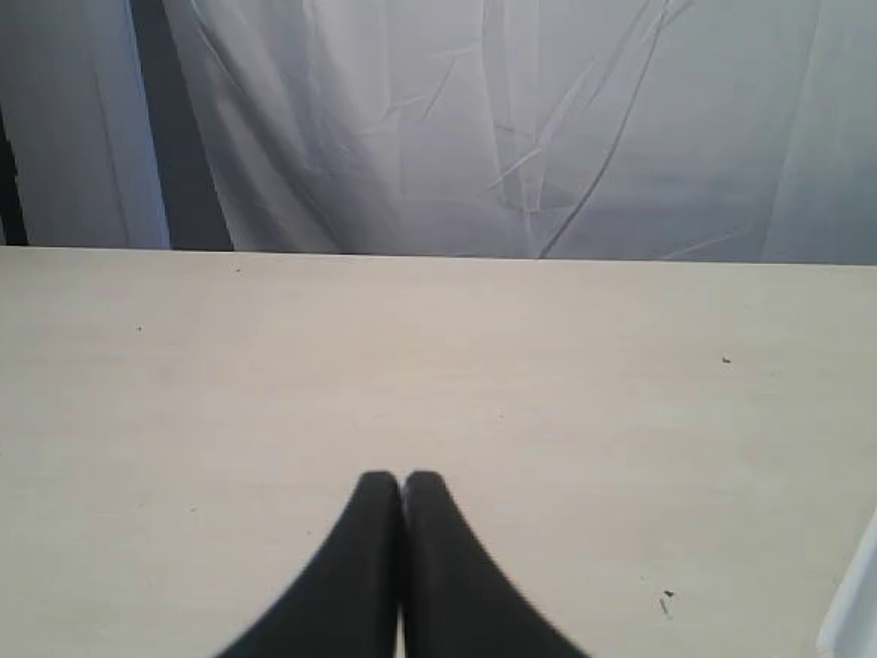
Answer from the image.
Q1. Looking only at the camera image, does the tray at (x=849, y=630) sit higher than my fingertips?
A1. No.

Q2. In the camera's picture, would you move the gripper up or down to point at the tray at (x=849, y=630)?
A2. Down, toward the tray.

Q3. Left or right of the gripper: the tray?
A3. I'm going with right.

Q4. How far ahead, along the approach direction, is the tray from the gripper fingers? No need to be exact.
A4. About 151 millimeters, forward only.

